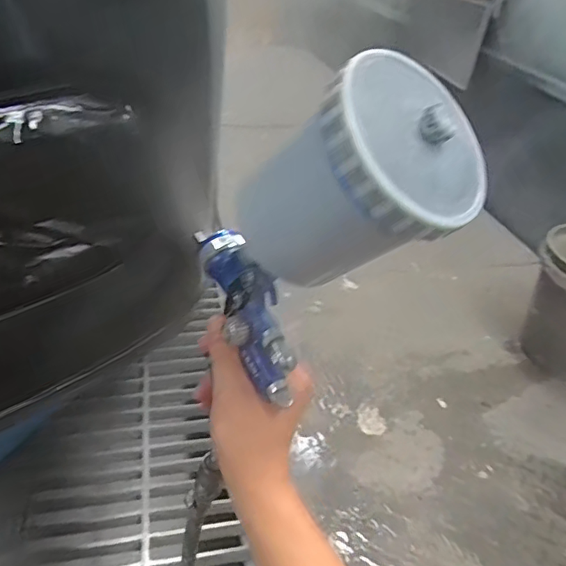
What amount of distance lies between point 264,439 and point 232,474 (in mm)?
34

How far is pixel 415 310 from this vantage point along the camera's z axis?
135.7 centimetres

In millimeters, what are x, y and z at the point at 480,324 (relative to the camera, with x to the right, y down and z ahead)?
(484, 102, 1334)

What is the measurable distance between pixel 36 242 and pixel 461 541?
2.514ft

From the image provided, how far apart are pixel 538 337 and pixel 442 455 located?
40.4 centimetres

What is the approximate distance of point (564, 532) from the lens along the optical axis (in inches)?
34.80

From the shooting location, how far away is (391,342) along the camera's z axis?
126.8cm

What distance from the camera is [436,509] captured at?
90.7 cm

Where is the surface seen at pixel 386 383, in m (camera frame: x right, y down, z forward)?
(0.222, 0.218, 1.176)

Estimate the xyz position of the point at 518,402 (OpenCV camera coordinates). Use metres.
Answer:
(0.486, 0.246, 1.126)

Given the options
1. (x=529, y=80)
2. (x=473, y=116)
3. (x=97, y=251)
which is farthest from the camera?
(x=473, y=116)

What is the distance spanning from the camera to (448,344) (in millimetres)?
1322

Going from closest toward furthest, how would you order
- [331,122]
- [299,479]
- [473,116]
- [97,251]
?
[331,122] → [97,251] → [299,479] → [473,116]

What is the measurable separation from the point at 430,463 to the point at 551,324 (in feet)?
1.45

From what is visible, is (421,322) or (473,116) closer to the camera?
(421,322)

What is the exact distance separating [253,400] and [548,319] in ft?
3.26

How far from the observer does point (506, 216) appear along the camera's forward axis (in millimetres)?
2363

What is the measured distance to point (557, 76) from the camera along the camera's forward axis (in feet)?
5.66

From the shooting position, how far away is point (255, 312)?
1.290 feet

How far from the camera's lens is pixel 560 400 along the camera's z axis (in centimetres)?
112.6

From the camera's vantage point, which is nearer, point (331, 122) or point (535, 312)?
point (331, 122)

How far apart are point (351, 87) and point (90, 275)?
0.41 m

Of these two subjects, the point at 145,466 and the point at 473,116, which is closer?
the point at 145,466
